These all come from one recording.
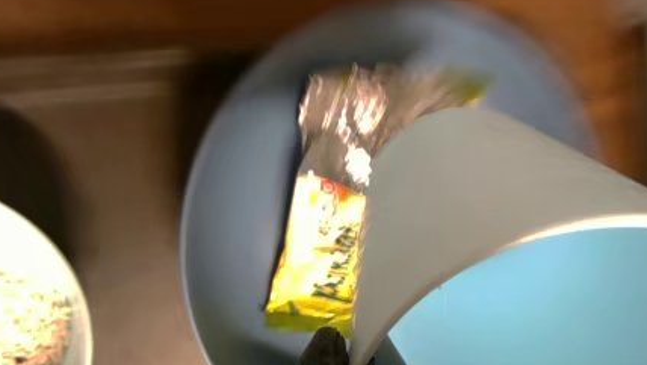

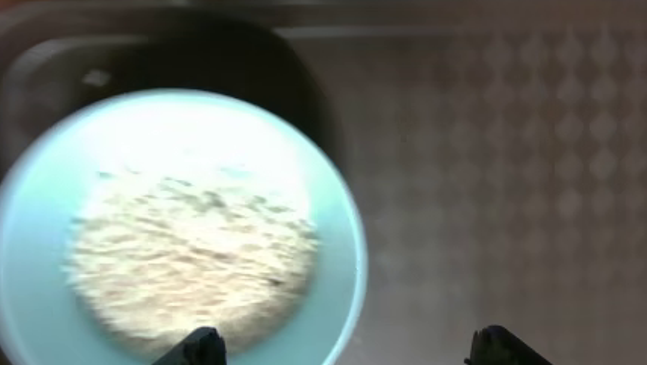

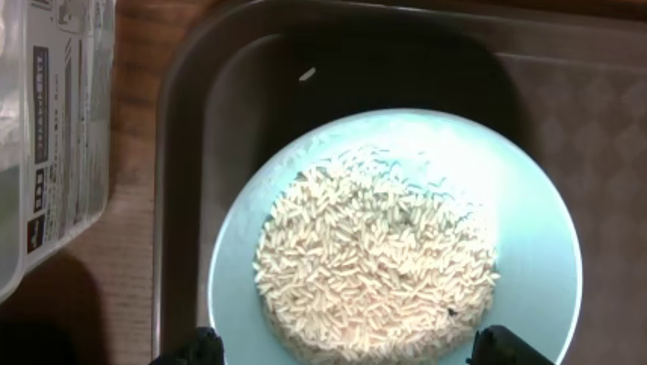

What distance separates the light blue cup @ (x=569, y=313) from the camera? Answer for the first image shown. about 12.1 centimeters
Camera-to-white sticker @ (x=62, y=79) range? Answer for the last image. about 14.4 centimeters
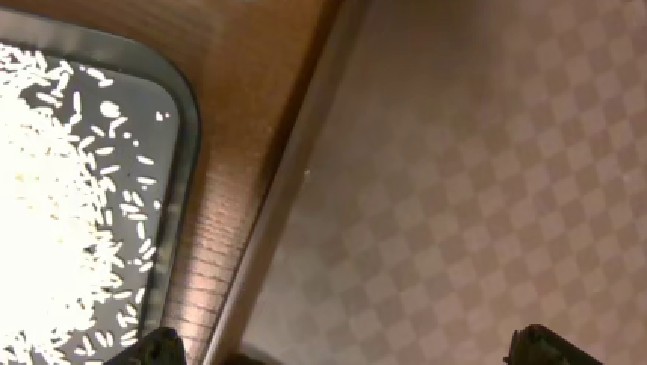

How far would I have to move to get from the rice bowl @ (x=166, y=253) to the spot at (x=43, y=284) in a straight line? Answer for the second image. about 4.4 centimeters
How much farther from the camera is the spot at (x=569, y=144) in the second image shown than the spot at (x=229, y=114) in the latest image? 3.3 centimeters
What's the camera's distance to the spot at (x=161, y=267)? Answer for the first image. about 22.6 centimeters
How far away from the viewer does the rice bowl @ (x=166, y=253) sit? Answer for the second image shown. about 19.9 centimeters
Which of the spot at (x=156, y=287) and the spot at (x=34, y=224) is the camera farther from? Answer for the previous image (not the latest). the spot at (x=156, y=287)
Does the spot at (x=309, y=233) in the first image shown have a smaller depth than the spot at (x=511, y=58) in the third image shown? no
